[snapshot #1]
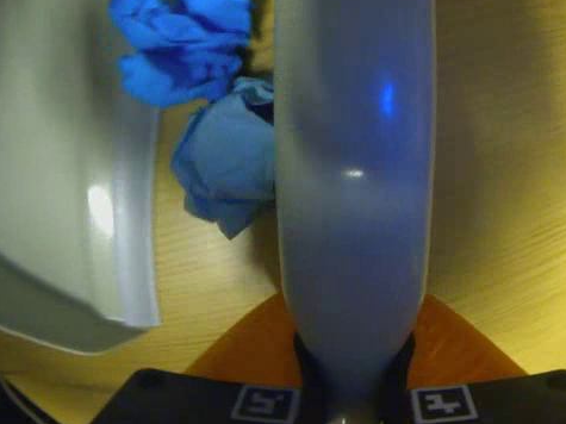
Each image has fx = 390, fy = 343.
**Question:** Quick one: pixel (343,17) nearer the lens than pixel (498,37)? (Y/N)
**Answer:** Y.

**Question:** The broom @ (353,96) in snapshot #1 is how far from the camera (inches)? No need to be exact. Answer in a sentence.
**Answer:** The broom @ (353,96) in snapshot #1 lies at roughly 3 inches from the camera.

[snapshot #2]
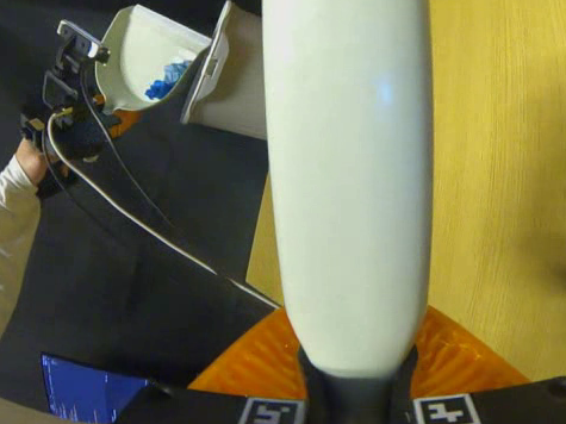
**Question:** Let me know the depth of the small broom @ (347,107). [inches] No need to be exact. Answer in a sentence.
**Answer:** The estimated depth of the small broom @ (347,107) from the camera is 3 inches.

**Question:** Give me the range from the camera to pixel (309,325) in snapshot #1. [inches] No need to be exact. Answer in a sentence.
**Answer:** Pixel (309,325) in snapshot #1 has a depth from the camera of 4 inches.

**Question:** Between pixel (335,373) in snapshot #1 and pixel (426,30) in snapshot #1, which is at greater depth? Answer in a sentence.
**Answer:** Of pixel (335,373) in snapshot #1 and pixel (426,30) in snapshot #1, the one with the larger depth is pixel (335,373) in snapshot #1.

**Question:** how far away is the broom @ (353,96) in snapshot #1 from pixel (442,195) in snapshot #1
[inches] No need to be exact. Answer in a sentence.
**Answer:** A string stretched from pixel (442,195) in snapshot #1 to the broom @ (353,96) in snapshot #1 would measure 3 inches.

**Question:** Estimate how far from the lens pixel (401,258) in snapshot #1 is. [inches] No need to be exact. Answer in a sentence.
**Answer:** Pixel (401,258) in snapshot #1 has a depth from the camera of 3 inches.

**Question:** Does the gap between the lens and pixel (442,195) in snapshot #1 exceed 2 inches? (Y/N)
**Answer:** Y.

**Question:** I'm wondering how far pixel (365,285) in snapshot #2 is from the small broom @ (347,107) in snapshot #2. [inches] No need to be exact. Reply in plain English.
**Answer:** Straight-line distance, the small broom @ (347,107) in snapshot #2 to pixel (365,285) in snapshot #2: 2 inches.

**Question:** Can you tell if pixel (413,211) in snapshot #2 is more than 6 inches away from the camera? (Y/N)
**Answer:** N.

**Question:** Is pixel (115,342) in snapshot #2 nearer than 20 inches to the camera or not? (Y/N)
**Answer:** N.

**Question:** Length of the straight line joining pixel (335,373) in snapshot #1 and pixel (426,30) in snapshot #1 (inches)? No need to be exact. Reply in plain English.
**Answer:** Straight-line distance, pixel (335,373) in snapshot #1 to pixel (426,30) in snapshot #1: 4 inches.

